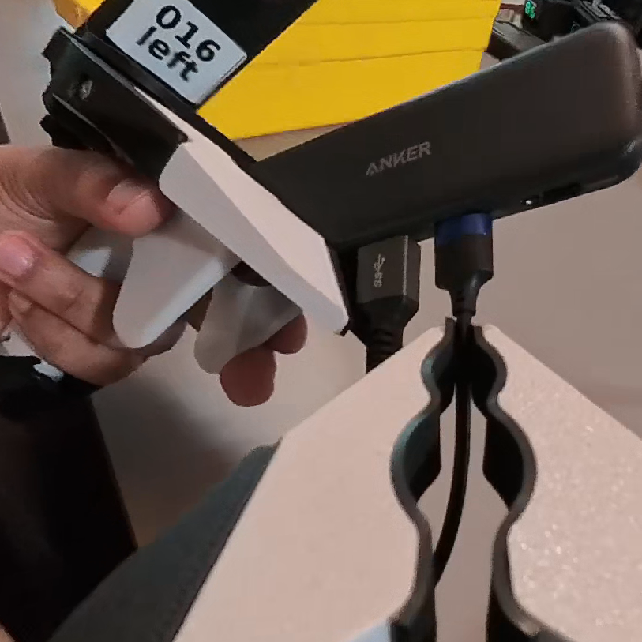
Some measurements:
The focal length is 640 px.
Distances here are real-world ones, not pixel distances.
what is distance between pixel x=597, y=613 and pixel x=362, y=358
Answer in a sentence. Taking depth into account, pixel x=597, y=613 and pixel x=362, y=358 are 26.4 centimetres apart.
Find the difference in distance from the camera, pixel x=313, y=371 versus pixel x=477, y=382. Answer in a sentence. How much farther pixel x=313, y=371 is than pixel x=477, y=382 from the camera: 19.6 centimetres.
What's the z-distance of pixel x=275, y=609 from the camera? Answer in a sentence. The depth of pixel x=275, y=609 is 7.1 centimetres.
Depth estimate for pixel x=459, y=568, please. Answer in a sentence. Pixel x=459, y=568 sits 23.2 centimetres from the camera.
Give me the depth of pixel x=354, y=77. Answer in a sentence. The depth of pixel x=354, y=77 is 51.8 centimetres.
Could you estimate how far pixel x=362, y=358 is from the camera? Answer in a sentence. Looking through the camera, pixel x=362, y=358 is about 32.6 centimetres away.
From this vantage point, how far off is pixel x=597, y=613? Answer in a sentence. The distance from the camera to pixel x=597, y=613 is 6.2 centimetres.
What is the Euclidean distance between pixel x=275, y=609 and pixel x=313, y=371? Tell me briefly. Straight-line distance, pixel x=275, y=609 to pixel x=313, y=371: 24.6 centimetres.
